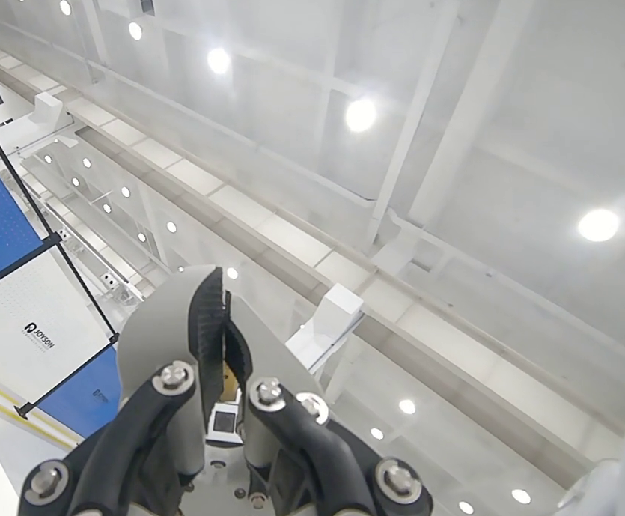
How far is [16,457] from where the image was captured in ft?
6.205

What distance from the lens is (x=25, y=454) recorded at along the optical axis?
2061 mm

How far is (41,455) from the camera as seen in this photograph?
7.615 feet

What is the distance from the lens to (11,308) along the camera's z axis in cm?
210.7

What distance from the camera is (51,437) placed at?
9.257ft

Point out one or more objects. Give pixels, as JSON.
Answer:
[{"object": "key", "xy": [231, 374]}]

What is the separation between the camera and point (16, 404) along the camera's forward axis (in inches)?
98.53
